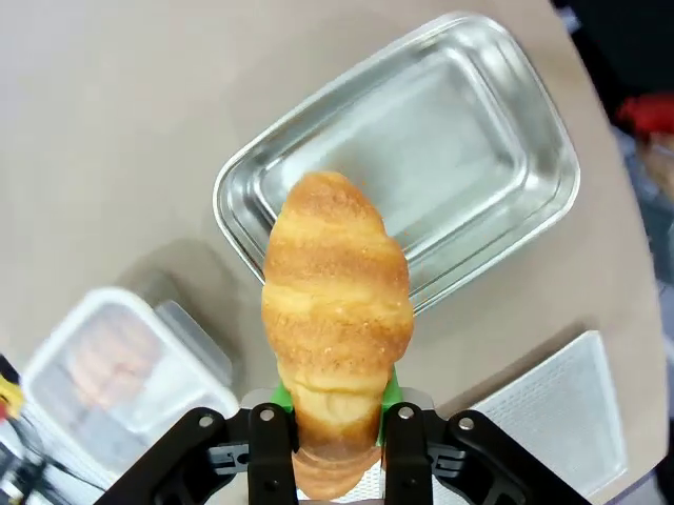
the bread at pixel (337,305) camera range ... 0.104 metres
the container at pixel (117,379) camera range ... 0.253 metres
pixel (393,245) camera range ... 0.115 metres
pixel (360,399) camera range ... 0.106 metres
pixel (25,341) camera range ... 0.287 metres
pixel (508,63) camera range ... 0.172 metres
